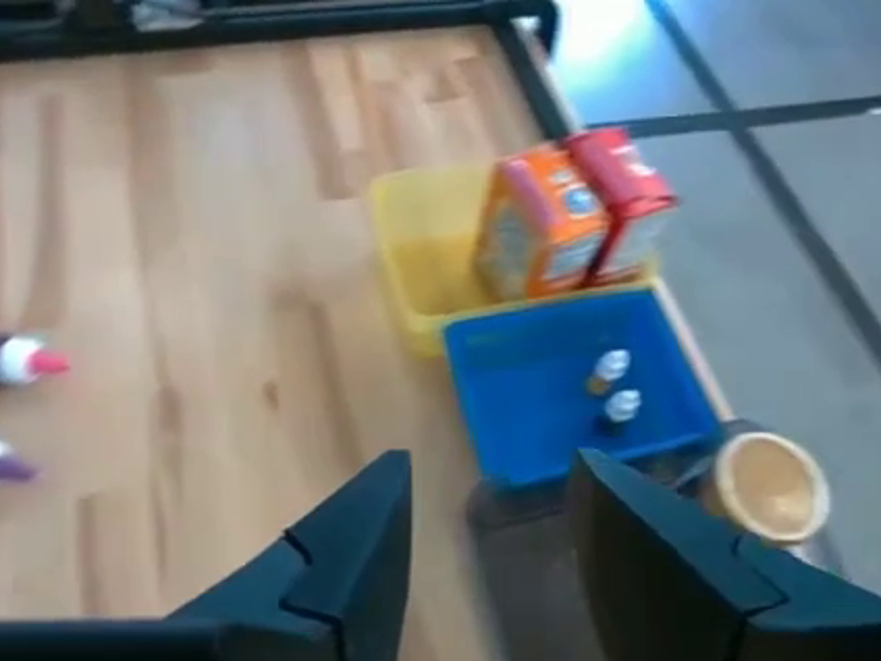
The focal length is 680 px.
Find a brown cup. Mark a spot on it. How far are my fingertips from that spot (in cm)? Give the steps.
Where the fingertips would meet: pixel (509, 486), depth ≈ 10.9 cm
Brown cup: pixel (763, 483), depth ≈ 34.8 cm
Ahead = object depth - fingertip depth = 34.8 - 10.9 = 23.9 cm
Right of the fingertips ≈ 15.4 cm
Down from the fingertips ≈ 3.9 cm
Distance = √(ahead² + right² + down²) = √(23.9² + 15.4² + 3.9²) = 28.7 cm
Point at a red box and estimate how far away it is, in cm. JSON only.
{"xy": [620, 175], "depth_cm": 42.3}
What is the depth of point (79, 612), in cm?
38.5
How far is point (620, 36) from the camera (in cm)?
212.8
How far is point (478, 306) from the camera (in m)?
0.52
